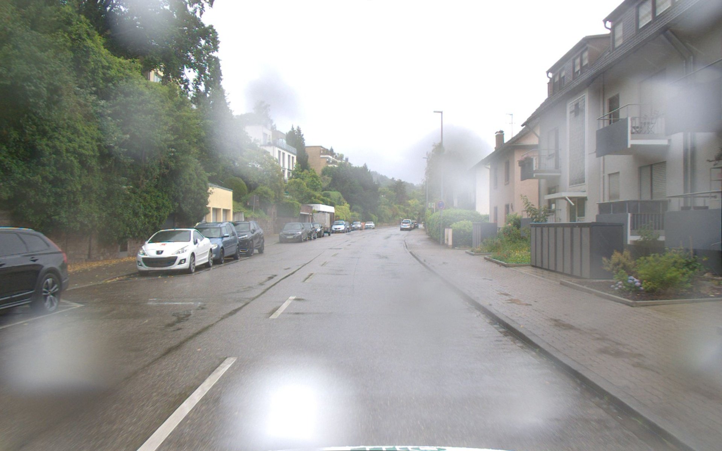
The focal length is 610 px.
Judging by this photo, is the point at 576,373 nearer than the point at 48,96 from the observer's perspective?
Yes

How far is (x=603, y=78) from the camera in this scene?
24.1 m

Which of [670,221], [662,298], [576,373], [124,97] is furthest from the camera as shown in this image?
[124,97]

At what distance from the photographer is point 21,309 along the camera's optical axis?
9960 millimetres

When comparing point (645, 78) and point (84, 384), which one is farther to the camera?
point (645, 78)

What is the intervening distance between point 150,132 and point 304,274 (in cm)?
1054

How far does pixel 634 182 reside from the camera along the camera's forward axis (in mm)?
21450

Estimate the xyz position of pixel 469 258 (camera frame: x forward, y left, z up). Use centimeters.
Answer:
(2452, -413, -141)

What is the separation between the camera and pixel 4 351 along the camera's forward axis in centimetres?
782

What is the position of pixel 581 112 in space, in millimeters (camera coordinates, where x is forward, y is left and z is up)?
(25149, -8871, 4304)

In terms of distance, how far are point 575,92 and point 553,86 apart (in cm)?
673

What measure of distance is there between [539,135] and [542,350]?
1082 inches

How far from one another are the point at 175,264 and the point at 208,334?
1083cm

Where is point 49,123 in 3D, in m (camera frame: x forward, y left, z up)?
(18.21, 9.51, 2.82)

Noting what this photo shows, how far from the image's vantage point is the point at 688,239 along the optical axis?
15.1m

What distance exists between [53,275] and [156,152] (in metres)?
15.3

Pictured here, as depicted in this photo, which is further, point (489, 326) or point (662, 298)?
point (662, 298)

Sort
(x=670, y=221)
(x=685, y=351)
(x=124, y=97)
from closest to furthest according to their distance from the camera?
(x=685, y=351) → (x=670, y=221) → (x=124, y=97)

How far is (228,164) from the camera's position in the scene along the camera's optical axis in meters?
62.9

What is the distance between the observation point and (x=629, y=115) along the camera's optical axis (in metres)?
21.8

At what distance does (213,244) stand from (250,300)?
10455 mm

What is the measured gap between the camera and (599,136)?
69.4ft

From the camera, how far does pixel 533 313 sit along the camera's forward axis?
10.4 m
